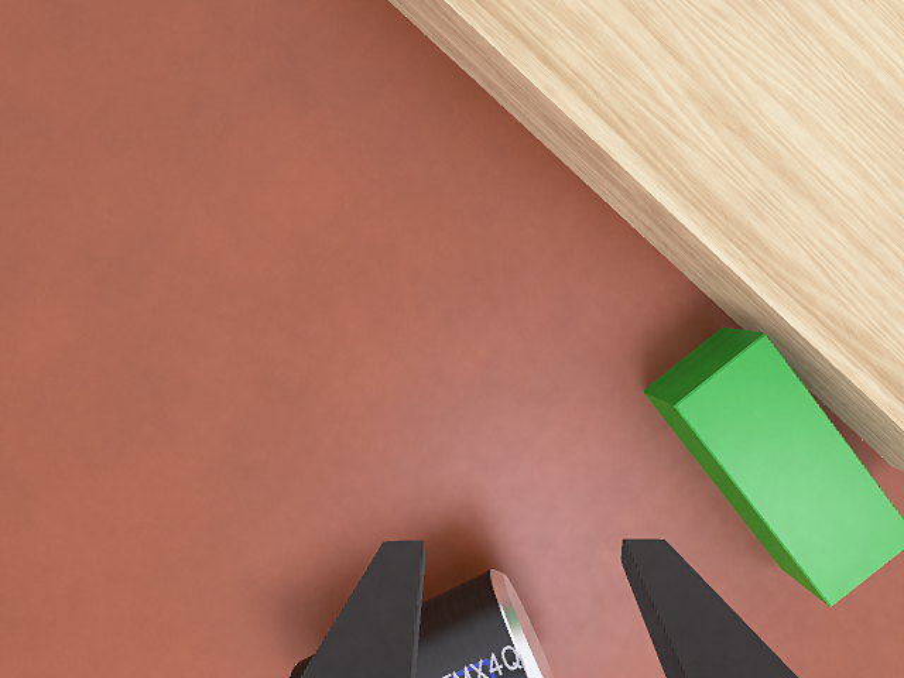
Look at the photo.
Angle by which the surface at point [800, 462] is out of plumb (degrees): 90
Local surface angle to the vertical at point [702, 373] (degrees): 1
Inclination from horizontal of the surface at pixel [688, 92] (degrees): 0
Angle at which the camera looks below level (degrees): 84
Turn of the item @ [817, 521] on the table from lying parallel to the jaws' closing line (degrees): 52
